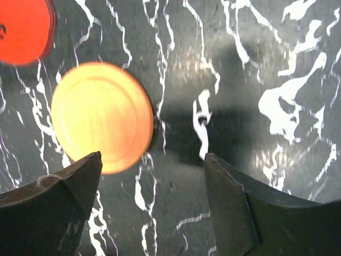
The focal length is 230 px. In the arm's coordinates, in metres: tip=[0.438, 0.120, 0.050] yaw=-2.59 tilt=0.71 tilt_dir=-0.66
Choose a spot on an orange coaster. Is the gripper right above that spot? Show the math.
Orange coaster: pixel (101, 117)
Going straight down, the gripper lands at: (165, 143)
Error right in the picture: about -0.051 m
Error up in the picture: about 0.021 m
Picture right, in the arm's axes = (cos(yaw), sin(yaw)) = (cos(-2.59), sin(-2.59)) = (-0.852, -0.524)
Picture up, in the arm's axes = (-sin(yaw), cos(yaw)) = (0.524, -0.852)
Move = error right * picture right + error up * picture up = -0.051 * (-0.852, -0.524) + 0.021 * (0.524, -0.852) = (0.054, 0.009) m
New position = tip + move = (0.438, 0.120) + (0.054, 0.009) = (0.492, 0.129) m
Length of the move = sqrt(0.054^2 + 0.009^2) = 0.055 m
Lined up (within 0.02 m)? 0.055 >= 0.02, so no
